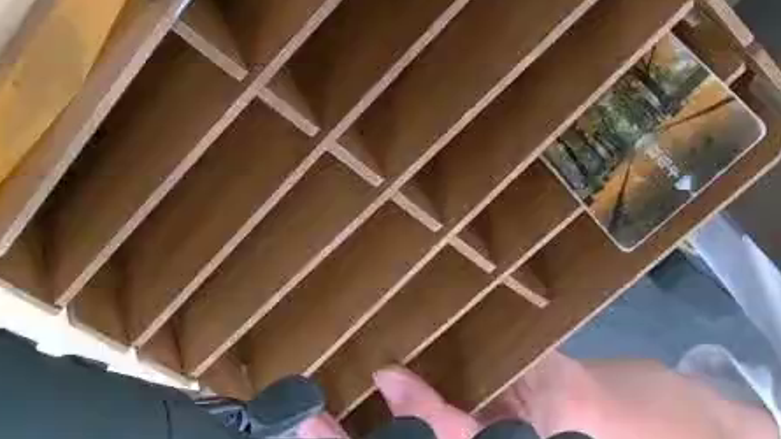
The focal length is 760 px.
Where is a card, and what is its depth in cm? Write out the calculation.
Pixel: (671, 127)
Endpoints: (584, 206), (720, 81)
Apparent span = √((720 - 584)² + (206 - 81)²) = 185 px
Physical span ≈ 5.4 cm
Depth = focal length · physical span / apparent span = 760 · 5.4 / 185 = 22.2 cm
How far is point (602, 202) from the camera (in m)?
0.238
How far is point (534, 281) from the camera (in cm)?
27.1
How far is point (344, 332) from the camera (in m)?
0.258
